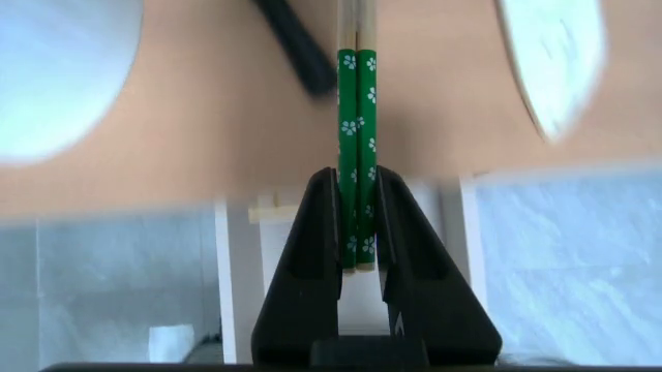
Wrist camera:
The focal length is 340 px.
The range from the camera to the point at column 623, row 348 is 32.8 inches.
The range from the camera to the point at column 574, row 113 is 6.9 inches.
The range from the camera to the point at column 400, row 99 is 7.4 inches.
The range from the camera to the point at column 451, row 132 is 7.2 inches.
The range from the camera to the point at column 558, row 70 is 7.0 inches.
